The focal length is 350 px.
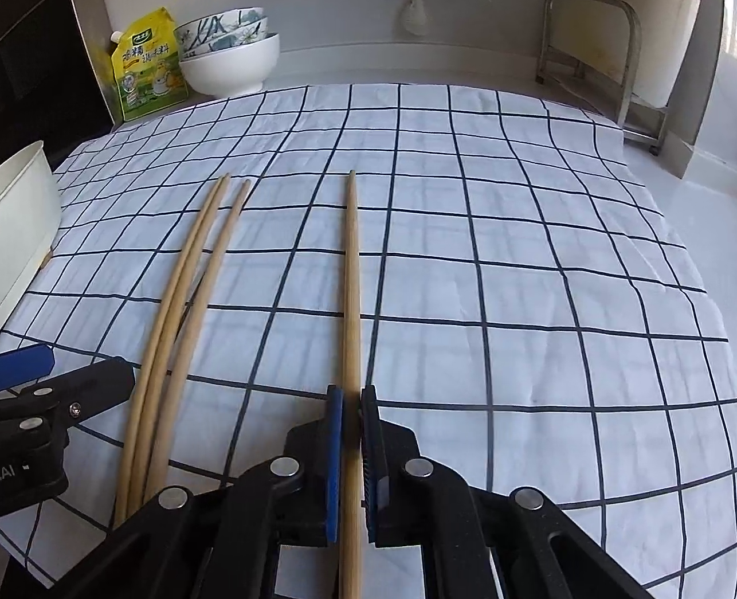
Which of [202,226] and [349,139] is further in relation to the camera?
[349,139]

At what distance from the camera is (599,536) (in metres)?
0.08

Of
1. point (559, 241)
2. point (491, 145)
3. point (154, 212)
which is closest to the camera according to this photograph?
point (559, 241)

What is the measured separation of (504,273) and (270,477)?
14.0 cm

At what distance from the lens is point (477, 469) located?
0.11 meters

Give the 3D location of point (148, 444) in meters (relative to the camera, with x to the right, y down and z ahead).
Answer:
(-0.087, 0.057, 0.112)

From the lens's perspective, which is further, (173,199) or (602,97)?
(602,97)

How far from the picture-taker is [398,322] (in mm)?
149

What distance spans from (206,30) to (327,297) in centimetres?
36.3

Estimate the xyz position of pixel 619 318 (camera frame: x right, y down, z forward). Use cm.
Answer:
(12.5, 0.8, 14.3)

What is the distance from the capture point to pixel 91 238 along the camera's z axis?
0.681 ft

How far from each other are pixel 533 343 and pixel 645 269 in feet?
0.35

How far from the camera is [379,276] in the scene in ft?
0.54

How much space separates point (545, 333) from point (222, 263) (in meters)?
0.16

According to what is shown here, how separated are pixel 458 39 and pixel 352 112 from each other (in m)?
0.27

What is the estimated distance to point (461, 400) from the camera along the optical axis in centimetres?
12.5

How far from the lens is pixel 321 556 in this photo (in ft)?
0.29

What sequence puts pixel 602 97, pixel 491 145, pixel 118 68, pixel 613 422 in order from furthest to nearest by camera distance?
pixel 118 68 > pixel 602 97 > pixel 491 145 > pixel 613 422

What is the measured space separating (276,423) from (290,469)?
54 mm

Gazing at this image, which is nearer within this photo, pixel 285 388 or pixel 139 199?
pixel 285 388

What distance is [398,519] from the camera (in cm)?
6.3

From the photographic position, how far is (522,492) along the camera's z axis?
0.209 feet

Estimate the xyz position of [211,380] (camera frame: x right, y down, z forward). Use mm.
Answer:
(-65, 33, 133)
